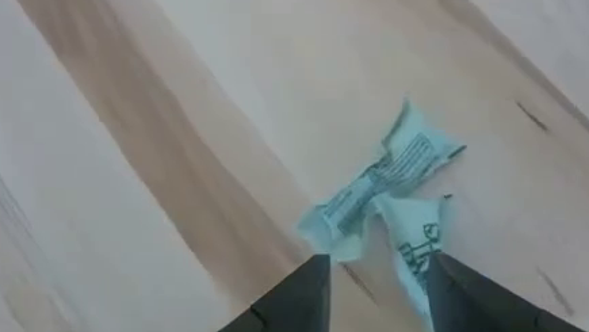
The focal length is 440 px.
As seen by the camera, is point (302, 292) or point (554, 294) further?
point (554, 294)

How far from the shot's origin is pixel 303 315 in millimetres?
71

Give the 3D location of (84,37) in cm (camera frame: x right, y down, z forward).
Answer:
(-8.2, -5.0, 18.4)

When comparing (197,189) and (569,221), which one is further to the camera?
(197,189)

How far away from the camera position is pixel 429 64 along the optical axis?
0.500 feet

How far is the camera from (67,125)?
17.7 cm

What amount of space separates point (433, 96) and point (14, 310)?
16.8 centimetres

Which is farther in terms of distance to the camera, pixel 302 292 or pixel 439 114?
pixel 439 114

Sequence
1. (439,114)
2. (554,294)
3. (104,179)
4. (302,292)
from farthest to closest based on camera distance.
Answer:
(104,179), (439,114), (554,294), (302,292)

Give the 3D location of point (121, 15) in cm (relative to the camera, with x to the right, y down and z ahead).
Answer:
(-6.7, -5.8, 18.3)

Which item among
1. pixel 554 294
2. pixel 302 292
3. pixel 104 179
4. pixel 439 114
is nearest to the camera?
pixel 302 292

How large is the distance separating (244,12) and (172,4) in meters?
0.029

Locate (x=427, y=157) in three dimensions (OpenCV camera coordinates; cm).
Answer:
(4.4, -0.3, 14.3)

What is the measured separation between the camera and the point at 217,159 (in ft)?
0.530

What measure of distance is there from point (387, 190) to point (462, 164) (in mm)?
28

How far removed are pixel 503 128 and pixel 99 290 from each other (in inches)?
5.95

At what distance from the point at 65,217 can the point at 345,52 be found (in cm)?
11.9

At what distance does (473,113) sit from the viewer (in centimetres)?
14.6

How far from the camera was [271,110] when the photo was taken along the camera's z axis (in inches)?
6.34

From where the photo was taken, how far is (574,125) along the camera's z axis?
0.451ft

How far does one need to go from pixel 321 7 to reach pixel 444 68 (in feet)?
0.167

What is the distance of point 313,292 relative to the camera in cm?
8.1

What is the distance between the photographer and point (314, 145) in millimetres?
155
